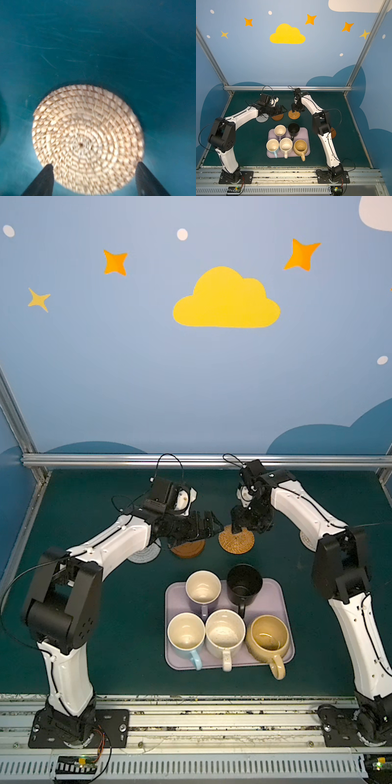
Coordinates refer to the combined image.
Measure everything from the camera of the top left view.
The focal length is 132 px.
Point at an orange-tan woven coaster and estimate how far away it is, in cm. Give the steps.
Pixel: (88, 139)
Opposite edges: (32, 140), (144, 140)
Apparent size = 144 − 32 = 112 px
Actual size ≈ 10.7 cm
Depth = focal length × actual size / apparent size = 132 × 10.7 / 112 = 12.6 cm
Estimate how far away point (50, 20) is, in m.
0.11
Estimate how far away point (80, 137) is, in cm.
12.3
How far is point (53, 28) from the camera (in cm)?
10.8
